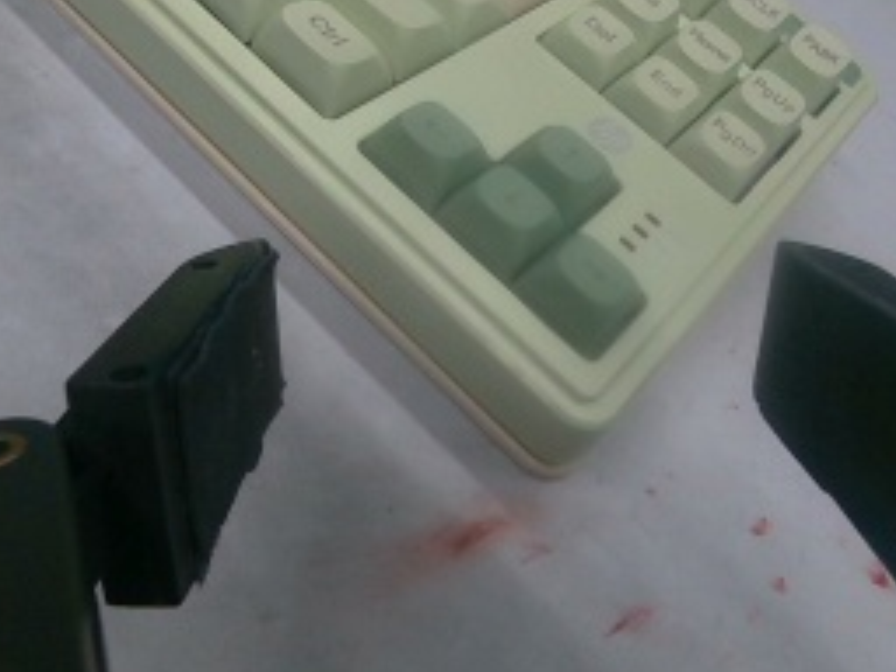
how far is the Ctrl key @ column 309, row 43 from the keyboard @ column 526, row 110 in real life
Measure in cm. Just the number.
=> 4.6
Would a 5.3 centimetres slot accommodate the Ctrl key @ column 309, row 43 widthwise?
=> yes
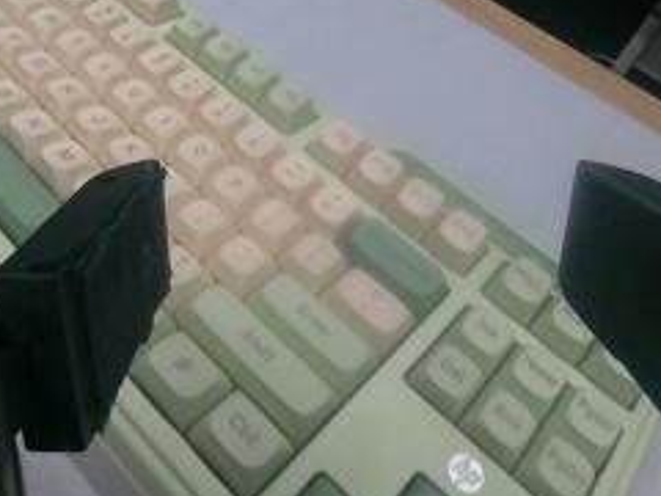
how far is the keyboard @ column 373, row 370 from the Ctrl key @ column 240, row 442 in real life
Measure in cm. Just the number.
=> 4.6
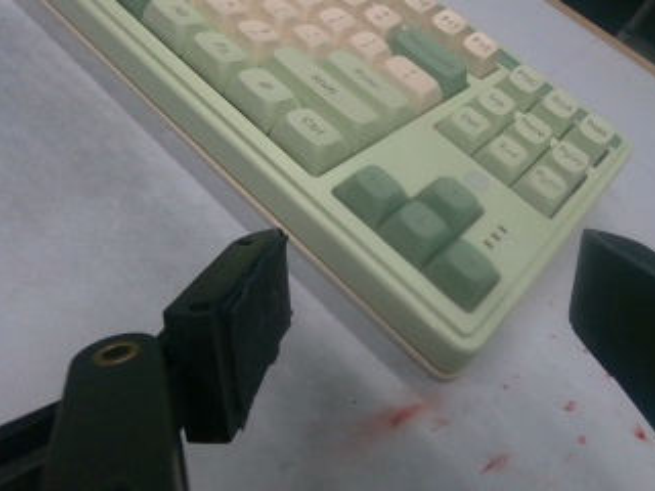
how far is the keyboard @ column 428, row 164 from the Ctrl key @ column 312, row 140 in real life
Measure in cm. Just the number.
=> 4.4
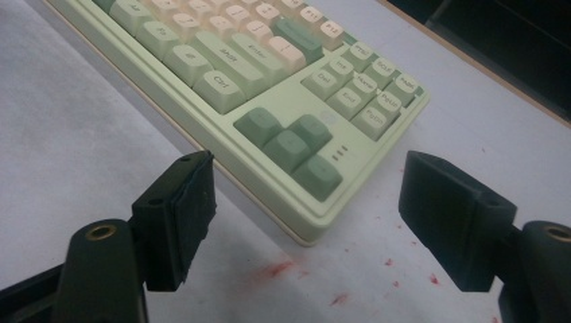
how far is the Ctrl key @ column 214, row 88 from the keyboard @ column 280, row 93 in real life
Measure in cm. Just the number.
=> 3.9
